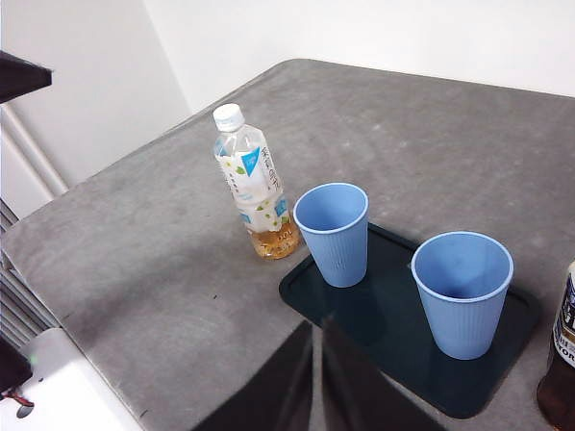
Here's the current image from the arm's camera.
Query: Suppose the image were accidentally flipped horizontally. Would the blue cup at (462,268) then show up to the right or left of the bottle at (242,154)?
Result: left
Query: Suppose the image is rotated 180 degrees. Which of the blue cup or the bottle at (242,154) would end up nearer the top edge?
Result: the blue cup
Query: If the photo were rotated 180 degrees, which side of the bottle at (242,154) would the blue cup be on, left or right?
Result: left
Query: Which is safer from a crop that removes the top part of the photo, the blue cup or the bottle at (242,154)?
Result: the blue cup
